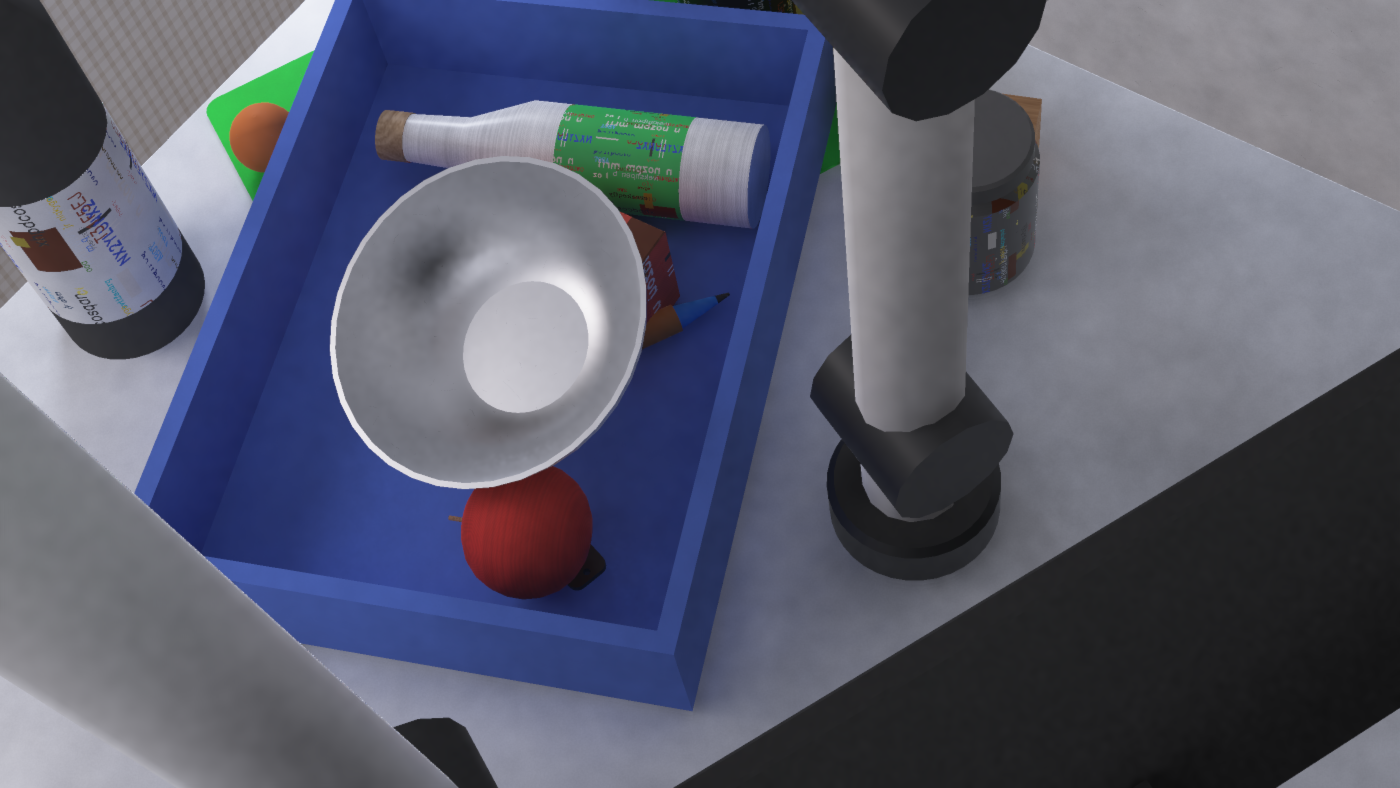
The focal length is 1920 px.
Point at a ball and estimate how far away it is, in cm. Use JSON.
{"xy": [257, 134], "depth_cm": 115.8}
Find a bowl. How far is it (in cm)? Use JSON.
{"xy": [489, 322], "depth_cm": 103.4}
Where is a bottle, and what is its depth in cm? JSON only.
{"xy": [606, 154], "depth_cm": 109.4}
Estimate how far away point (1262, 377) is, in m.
1.042
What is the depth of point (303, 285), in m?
1.142
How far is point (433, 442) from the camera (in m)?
1.004
